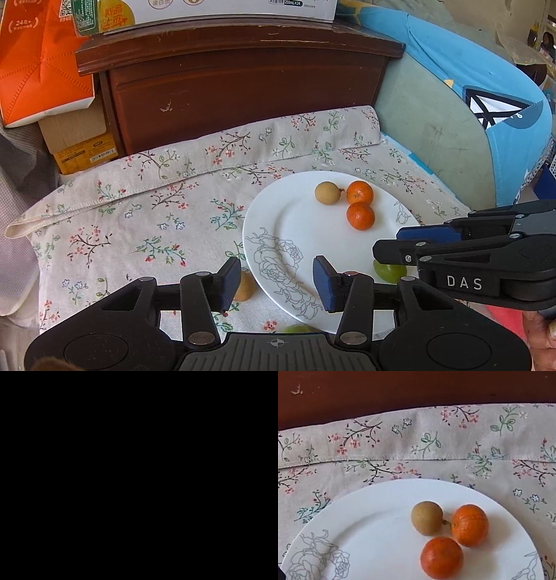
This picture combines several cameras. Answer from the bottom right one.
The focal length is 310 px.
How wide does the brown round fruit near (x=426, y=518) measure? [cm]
That'd be about 2.6 centimeters.

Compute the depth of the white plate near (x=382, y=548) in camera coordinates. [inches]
The white plate near (x=382, y=548) sits about 10.0 inches away.

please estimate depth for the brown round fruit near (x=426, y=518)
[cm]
24.5 centimeters from the camera.

